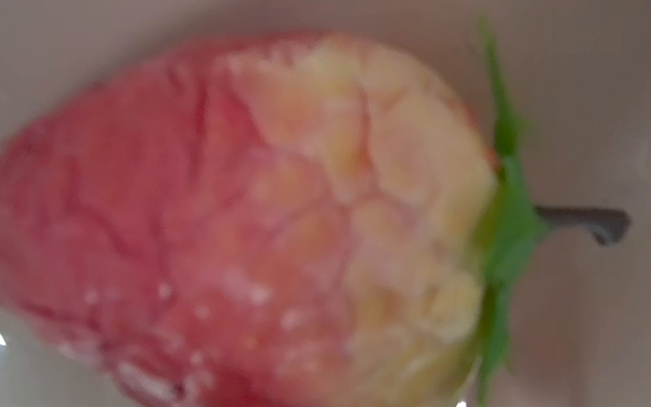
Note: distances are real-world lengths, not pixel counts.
| dist the spot at (130, 19) to the spot at (78, 399) | 7.6 cm |
| dist the spot at (176, 1) to the spot at (53, 41) | 1.8 cm |
| lens-to-spot at (176, 1) distance | 7.2 cm |
| the spot at (130, 19) distance from viewpoint | 7.3 cm |
| depth reading for the spot at (53, 41) | 7.4 cm |
| the spot at (78, 399) distance from viewpoint | 10.5 cm |
